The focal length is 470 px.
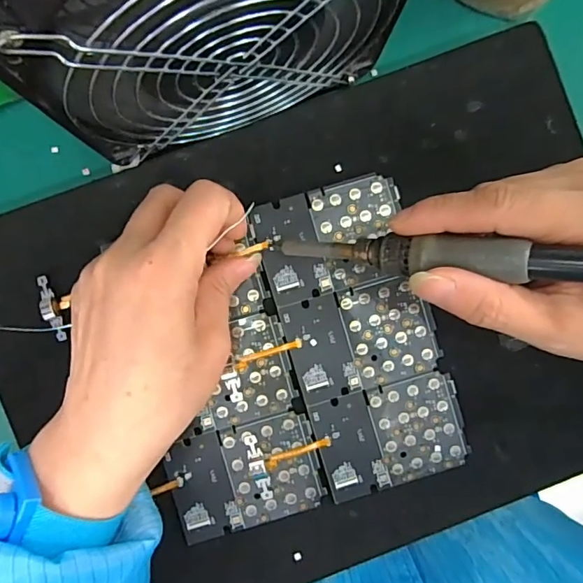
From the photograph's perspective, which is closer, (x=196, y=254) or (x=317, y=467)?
(x=196, y=254)

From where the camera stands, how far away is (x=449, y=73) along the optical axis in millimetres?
261

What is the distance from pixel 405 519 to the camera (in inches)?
10.44

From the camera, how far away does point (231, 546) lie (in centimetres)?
26.1

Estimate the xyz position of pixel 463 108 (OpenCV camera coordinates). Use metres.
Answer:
(0.096, -0.102, 0.263)

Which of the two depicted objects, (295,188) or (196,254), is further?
(295,188)

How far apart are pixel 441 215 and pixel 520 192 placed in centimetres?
2.9

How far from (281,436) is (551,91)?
24.3 cm

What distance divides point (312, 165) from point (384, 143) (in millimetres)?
43

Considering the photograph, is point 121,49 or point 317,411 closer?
point 121,49

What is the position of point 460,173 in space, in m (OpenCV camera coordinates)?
(0.094, -0.065, 0.262)

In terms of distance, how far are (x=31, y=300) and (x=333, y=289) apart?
161mm

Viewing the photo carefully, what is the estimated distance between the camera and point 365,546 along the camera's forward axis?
0.266 m

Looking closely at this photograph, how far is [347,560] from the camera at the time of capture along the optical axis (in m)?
0.265

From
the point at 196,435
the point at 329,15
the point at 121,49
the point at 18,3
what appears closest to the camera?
the point at 18,3

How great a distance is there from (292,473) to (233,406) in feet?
0.159

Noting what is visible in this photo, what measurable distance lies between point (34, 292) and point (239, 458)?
0.462 feet

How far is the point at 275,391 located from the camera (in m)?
0.256

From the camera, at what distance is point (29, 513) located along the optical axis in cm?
18.3

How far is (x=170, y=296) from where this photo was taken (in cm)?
18.6

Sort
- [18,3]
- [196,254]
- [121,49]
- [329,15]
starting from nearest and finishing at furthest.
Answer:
[18,3] → [121,49] → [196,254] → [329,15]

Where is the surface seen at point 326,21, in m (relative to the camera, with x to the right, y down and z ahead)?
(0.017, -0.127, 0.221)

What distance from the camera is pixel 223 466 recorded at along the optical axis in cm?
25.5
